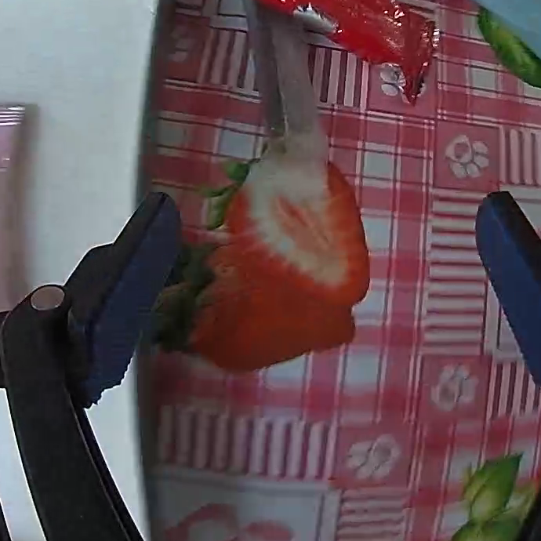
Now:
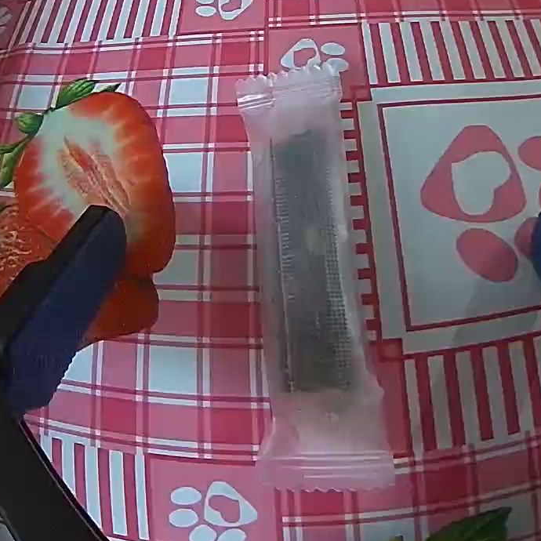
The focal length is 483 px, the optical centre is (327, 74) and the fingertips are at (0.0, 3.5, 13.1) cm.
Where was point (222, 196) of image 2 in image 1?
[403, 253]
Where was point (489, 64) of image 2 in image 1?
out of view
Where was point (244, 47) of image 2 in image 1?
[420, 133]
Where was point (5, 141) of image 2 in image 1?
[213, 185]
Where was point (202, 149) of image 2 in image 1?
[390, 216]
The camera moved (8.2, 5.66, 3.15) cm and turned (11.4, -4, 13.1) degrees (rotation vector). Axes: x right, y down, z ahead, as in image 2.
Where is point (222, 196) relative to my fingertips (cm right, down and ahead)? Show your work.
Same point in image 1: (403, 253)
Lens distortion: noticeable, but triangulation still works here
With the camera's turn undone = (403, 253) rotated by (-11.4, 4, -13.1) degrees = (502, 347)
Parallax in x = 502 - 222 = 280 px
Pixels from centre = 502 - 327 = 175 px
Depth = (focal length * move right - pixels from centre * move ahead) / parallax = (483 * 8.2 - 175 * 3.15) / 280 = (3960.6 - 551.25) / 280 = 3409.35 / 280 = 12.2 cm
Right of the camera ~ -2.8 cm
Down from the camera ~ 3.2 cm
From the fingertips = (right, down, depth) - fingertips = (-2.8, 3.2, 12.2) - (0.0, 3.5, 13.1) = (-2.8, -0.3, -0.9) cm
Would the fingertips close on that exact spot? maybe
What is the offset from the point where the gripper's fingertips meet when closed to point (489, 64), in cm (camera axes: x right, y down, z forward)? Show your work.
Same point in image 1: out of view, so can't triangulate
Estimated depth ~ 14.0 cm
Right of the camera ~ 4.9 cm
Down from the camera ~ -0.3 cm
From the fingertips = (right, down, depth) - fingertips = (4.9, -0.3, 14.0) - (0.0, 3.5, 13.1) = (4.9, -3.8, 0.9) cm
Would the fingertips close on that exact spot? no
